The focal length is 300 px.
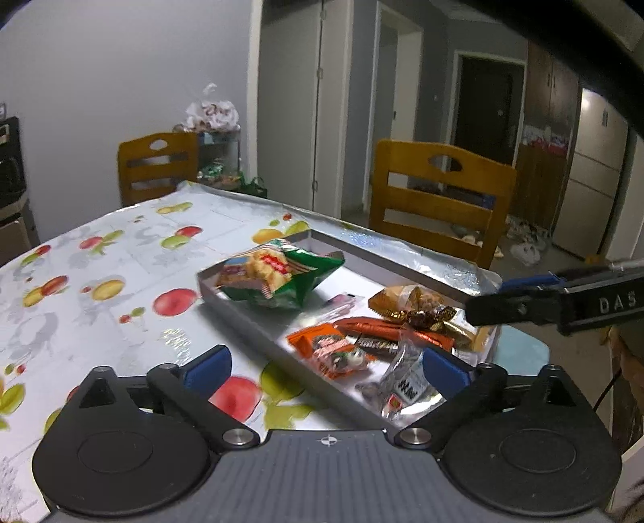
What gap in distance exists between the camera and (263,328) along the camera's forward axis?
0.310 m

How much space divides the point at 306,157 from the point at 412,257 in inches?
95.84

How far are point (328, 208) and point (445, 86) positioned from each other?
2577 mm

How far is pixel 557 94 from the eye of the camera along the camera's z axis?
2153 mm

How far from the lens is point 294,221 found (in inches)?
20.95

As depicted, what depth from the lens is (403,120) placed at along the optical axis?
10.410 feet

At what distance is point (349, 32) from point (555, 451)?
2.714 meters

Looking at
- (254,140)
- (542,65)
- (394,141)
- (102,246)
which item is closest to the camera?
(102,246)

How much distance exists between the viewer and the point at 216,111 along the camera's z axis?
1245mm

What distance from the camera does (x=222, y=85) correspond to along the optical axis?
138.7 centimetres

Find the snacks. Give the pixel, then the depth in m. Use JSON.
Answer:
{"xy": [330, 350], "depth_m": 0.261}

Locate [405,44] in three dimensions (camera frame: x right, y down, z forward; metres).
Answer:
(0.893, -2.694, 2.673)

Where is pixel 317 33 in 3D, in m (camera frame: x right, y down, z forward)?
(-0.096, -2.070, 1.963)

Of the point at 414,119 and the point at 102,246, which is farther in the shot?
the point at 414,119

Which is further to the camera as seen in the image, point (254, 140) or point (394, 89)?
point (394, 89)

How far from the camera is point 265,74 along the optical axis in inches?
93.83

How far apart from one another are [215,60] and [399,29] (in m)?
2.433

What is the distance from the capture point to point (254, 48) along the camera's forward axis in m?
1.410
